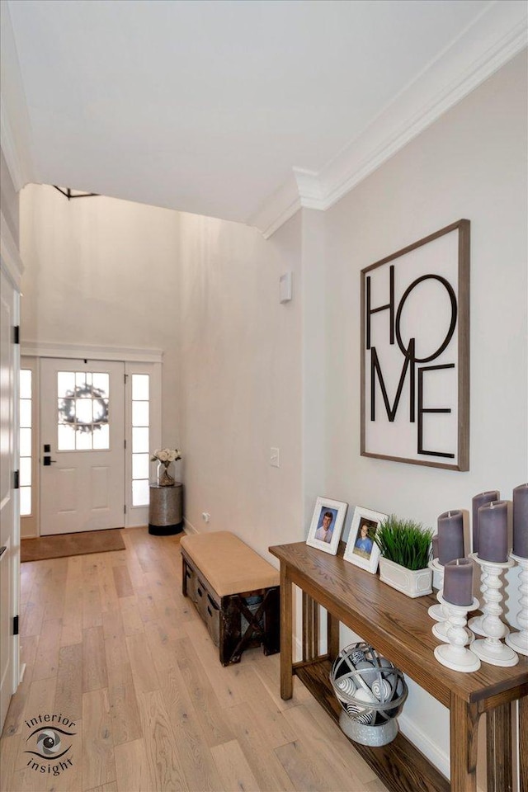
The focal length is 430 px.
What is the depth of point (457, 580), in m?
1.12
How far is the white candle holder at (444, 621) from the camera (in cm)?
124.9
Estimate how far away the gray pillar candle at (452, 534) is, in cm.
125.3
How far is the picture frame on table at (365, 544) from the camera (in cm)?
185.3
